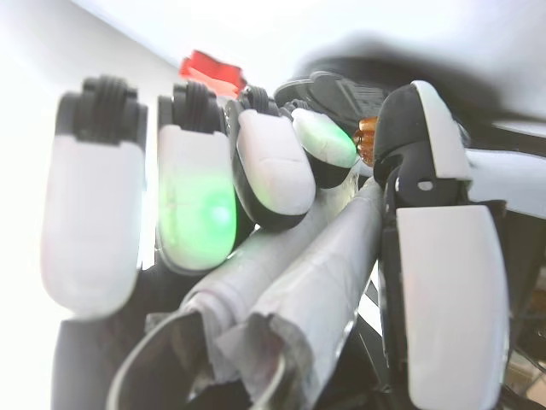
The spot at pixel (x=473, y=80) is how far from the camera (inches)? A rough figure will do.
5in
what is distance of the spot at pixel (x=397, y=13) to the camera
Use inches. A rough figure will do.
4in
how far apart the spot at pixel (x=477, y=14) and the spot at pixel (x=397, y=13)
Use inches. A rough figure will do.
1in
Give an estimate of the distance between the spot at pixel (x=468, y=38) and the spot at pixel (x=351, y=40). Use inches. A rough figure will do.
2in
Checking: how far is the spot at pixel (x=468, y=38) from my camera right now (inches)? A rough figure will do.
4in
